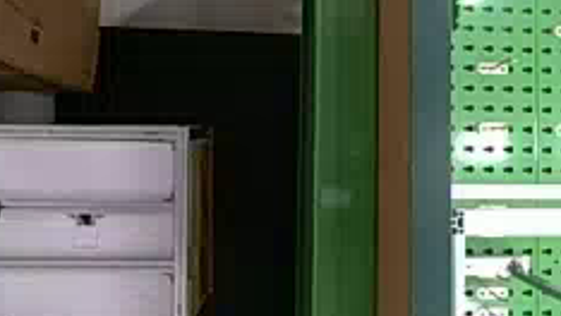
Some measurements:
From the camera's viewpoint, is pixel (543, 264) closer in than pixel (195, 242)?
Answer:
No.
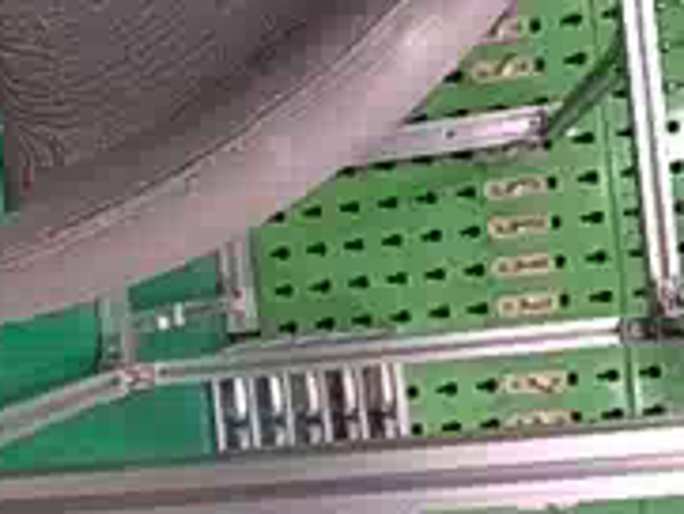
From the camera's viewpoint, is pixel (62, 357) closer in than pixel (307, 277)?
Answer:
Yes.
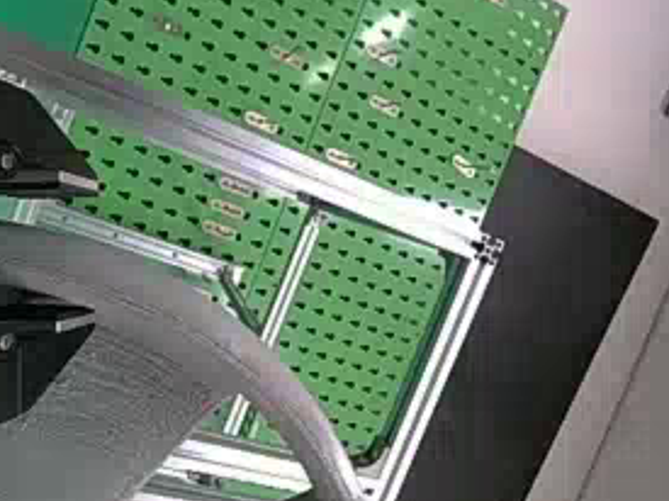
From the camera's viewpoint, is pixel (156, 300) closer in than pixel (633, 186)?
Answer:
Yes.
